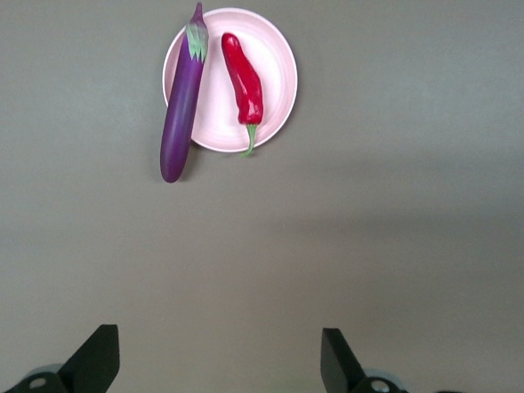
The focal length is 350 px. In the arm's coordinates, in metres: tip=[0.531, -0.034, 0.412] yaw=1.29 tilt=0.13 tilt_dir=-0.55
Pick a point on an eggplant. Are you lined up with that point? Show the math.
Eggplant: pixel (181, 107)
Spot straight below the gripper: (244, 201)
Offset right in the picture ≈ -0.083 m
Offset up in the picture ≈ 0.145 m
Picture right, in the arm's axes = (cos(yaw), sin(yaw)) = (cos(1.29), sin(1.29)) = (0.277, 0.961)
Picture up, in the arm's axes = (-sin(yaw), cos(yaw)) = (-0.961, 0.277)
Move = offset right · picture right + offset up · picture up = -0.083 · (0.277, 0.961) + 0.145 · (-0.961, 0.277) = (-0.162, -0.040) m
Goal = tip + move = (0.531, -0.034) + (-0.162, -0.040) = (0.369, -0.074) m
Distance to move = √((-0.162)² + (-0.040)²) = 0.167 m
Lined up (within 0.02 m)? 0.167 ≥ 0.02, so no
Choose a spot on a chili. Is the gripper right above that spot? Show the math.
Chili: pixel (243, 76)
Spot straight below the gripper: (244, 201)
Offset right in the picture ≈ 0.003 m
Offset up in the picture ≈ 0.188 m
Picture right, in the arm's axes = (cos(yaw), sin(yaw)) = (cos(1.29), sin(1.29)) = (0.277, 0.961)
Picture up, in the arm's axes = (-sin(yaw), cos(yaw)) = (-0.961, 0.277)
Move = offset right · picture right + offset up · picture up = 0.003 · (0.277, 0.961) + 0.188 · (-0.961, 0.277) = (-0.180, 0.055) m
Goal = tip + move = (0.531, -0.034) + (-0.180, 0.055) = (0.351, 0.021) m
Distance to move = √((-0.180)² + 0.055²) = 0.188 m
Lined up (within 0.02 m)? 0.188 ≥ 0.02, so no
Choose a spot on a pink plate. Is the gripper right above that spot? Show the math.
Pink plate: pixel (276, 88)
Spot straight below the gripper: (244, 201)
Offset right in the picture ≈ 0.051 m
Offset up in the picture ≈ 0.175 m
Picture right, in the arm's axes = (cos(yaw), sin(yaw)) = (cos(1.29), sin(1.29)) = (0.277, 0.961)
Picture up, in the arm's axes = (-sin(yaw), cos(yaw)) = (-0.961, 0.277)
Move = offset right · picture right + offset up · picture up = 0.051 · (0.277, 0.961) + 0.175 · (-0.961, 0.277) = (-0.154, 0.097) m
Goal = tip + move = (0.531, -0.034) + (-0.154, 0.097) = (0.377, 0.063) m
Distance to move = √((-0.154)² + 0.097²) = 0.182 m
Lined up (within 0.02 m)? 0.182 ≥ 0.02, so no
